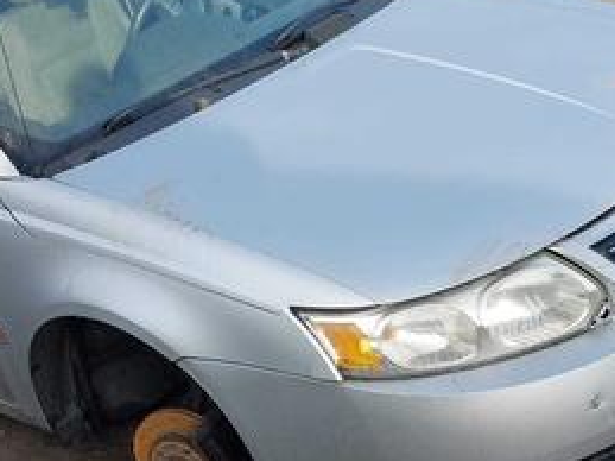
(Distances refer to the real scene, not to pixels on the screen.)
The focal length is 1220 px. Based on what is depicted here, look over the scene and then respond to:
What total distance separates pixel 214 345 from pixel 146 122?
746 mm

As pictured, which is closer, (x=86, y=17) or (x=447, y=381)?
(x=447, y=381)

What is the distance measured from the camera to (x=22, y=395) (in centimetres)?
340

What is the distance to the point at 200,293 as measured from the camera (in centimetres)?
266

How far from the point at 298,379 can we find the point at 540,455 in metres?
0.52

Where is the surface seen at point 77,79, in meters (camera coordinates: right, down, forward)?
(-0.63, -0.41, 3.30)

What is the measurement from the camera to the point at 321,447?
2.64 m

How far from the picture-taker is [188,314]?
2.70 metres

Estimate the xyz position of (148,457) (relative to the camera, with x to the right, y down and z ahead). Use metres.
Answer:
(-0.42, 0.61, 3.22)

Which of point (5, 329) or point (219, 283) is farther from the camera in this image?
point (5, 329)

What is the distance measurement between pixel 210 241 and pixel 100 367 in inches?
34.2

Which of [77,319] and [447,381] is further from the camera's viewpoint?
[77,319]

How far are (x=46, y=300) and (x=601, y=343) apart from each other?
1367 mm

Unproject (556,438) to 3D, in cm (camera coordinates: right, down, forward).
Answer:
(51, 42, 252)

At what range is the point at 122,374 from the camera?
335cm

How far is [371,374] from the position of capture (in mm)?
2498

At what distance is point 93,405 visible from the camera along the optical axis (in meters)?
3.40

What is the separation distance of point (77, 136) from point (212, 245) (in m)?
0.69

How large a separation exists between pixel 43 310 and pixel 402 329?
105 cm

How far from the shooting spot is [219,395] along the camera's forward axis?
273 cm

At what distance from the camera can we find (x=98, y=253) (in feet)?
9.42
